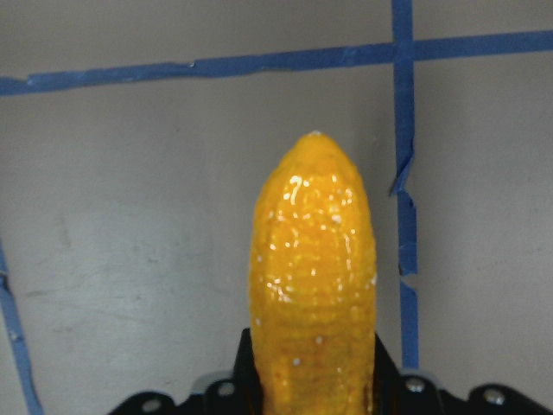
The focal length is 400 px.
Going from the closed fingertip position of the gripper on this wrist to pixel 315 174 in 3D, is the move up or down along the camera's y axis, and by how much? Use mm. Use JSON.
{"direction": "up", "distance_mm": 70}

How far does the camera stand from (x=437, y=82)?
0.639ft

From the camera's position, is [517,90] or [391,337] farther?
[391,337]

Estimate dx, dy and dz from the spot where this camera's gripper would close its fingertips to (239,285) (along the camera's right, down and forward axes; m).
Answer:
(-0.034, -0.015, 0.063)

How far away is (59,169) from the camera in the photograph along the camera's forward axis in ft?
0.698

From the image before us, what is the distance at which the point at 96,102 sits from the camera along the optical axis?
204mm

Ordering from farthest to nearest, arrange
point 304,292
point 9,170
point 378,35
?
1. point 9,170
2. point 378,35
3. point 304,292

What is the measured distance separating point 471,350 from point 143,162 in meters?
0.209

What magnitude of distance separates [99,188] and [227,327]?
4.10 inches

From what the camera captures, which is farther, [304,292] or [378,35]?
[378,35]

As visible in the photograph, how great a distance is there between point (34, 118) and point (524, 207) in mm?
259

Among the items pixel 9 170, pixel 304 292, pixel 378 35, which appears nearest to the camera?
pixel 304 292

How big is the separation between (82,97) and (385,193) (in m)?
0.163

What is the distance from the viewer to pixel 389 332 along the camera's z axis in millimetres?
224

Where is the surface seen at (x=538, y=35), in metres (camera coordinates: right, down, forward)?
(0.122, -0.080, 0.189)

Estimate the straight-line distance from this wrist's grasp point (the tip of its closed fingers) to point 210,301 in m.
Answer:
0.084

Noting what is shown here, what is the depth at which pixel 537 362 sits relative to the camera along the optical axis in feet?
0.741

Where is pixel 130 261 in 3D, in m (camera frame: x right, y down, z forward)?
(-0.085, 0.032, 0.223)

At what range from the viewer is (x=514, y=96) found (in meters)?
0.195

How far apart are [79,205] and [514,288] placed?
0.789 feet

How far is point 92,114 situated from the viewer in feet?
0.674

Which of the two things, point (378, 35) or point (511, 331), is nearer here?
point (378, 35)

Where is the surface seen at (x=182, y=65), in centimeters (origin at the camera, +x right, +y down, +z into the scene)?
(-4.9, -6.9, 19.8)

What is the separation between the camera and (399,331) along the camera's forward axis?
0.224m

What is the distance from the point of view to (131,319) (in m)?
0.230

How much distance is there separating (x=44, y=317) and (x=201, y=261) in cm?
10.1

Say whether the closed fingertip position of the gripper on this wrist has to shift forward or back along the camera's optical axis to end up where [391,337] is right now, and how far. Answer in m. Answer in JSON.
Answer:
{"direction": "forward", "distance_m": 0.065}
